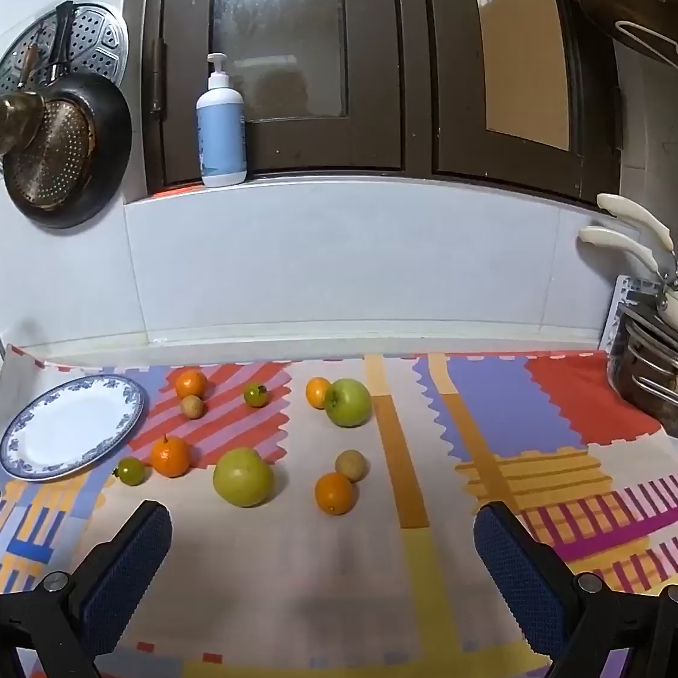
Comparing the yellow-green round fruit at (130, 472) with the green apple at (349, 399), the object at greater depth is the green apple.
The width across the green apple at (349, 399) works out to 1.8 inches.
